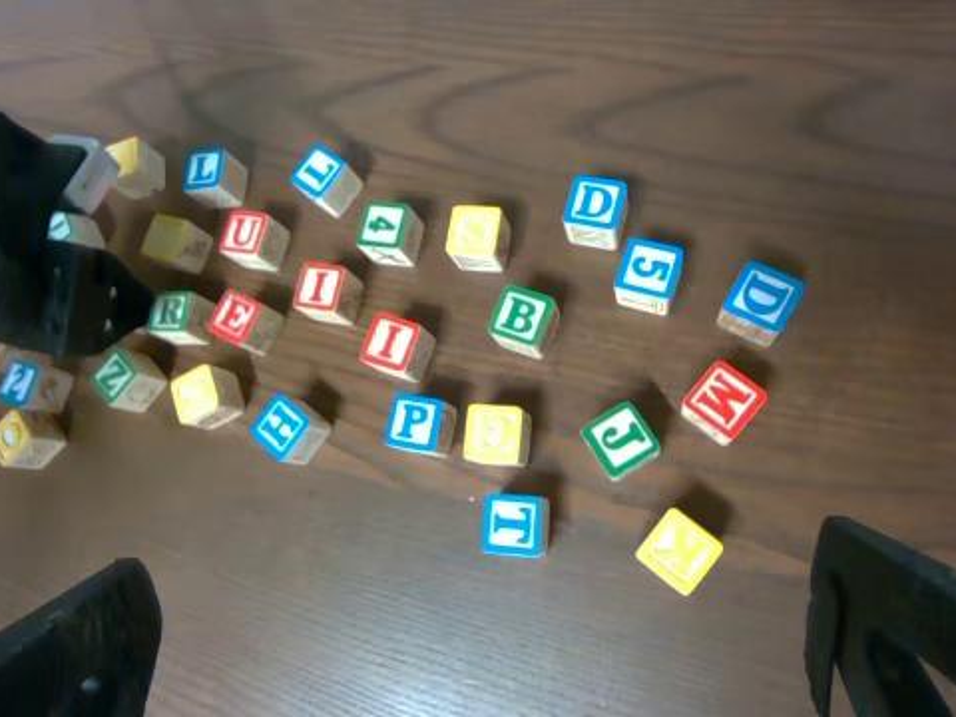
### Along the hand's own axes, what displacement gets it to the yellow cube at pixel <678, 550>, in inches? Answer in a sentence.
The hand-frame displacement from the fingertips to the yellow cube at pixel <678, 550> is 4.0 in right, 5.6 in down and 6.7 in forward.

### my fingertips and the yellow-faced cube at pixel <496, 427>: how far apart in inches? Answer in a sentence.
The gap between the jaw tips and the yellow-faced cube at pixel <496, 427> is about 9.9 in.

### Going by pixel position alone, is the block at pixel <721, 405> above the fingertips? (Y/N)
Y.

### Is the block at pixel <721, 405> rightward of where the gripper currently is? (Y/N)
Y

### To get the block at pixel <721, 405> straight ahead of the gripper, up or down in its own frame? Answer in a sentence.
For pointing at the block at pixel <721, 405>, the required vertical shift in the end effector's frame is down.

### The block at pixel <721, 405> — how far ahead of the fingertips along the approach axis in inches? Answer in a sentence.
The forward distance from the fingertips along the approach axis to the block at pixel <721, 405> is 8.2 in.

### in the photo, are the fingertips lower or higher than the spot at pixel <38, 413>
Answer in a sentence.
The fingertips are lower in the photo.

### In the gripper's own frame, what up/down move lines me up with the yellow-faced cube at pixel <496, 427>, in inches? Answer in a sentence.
The TCP, moving up or down in the gripper's own frame to center on the yellow-faced cube at pixel <496, 427>, needs to go 4.2 in down.

